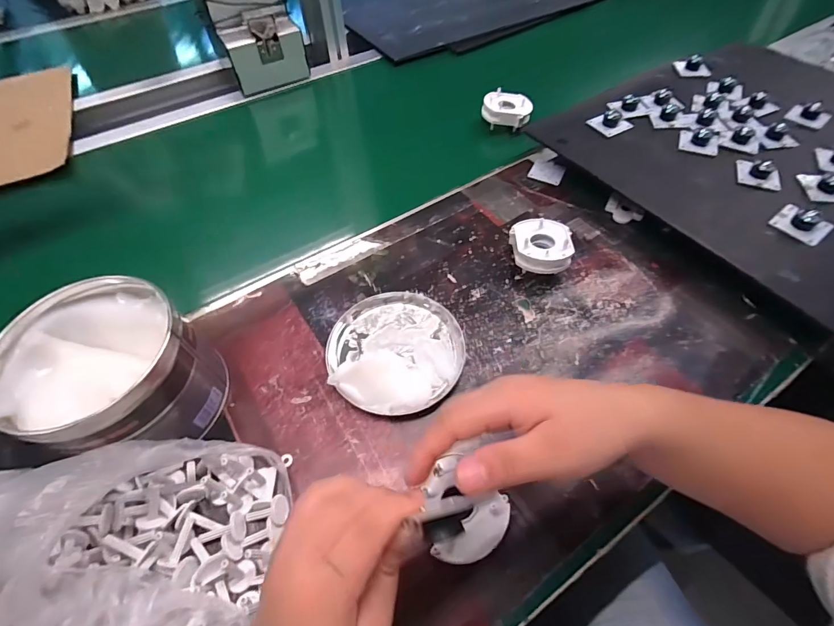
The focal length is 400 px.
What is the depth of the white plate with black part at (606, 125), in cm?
52.4
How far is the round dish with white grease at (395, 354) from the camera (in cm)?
38.1
